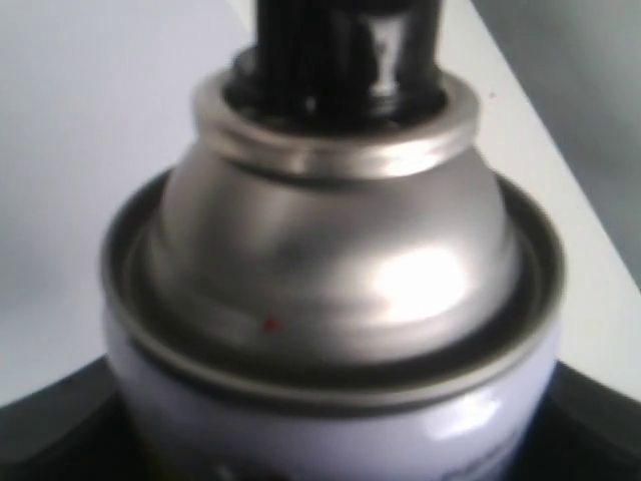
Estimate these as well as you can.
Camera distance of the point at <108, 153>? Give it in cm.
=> 25.4 centimetres.
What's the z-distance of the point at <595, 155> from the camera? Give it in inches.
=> 18.9 inches.
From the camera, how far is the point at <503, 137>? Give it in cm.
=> 38.3 centimetres.
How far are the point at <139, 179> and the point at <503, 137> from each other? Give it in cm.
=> 27.0 centimetres.
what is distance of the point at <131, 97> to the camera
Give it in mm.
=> 264 millimetres.
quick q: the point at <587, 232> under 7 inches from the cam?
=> Nope.
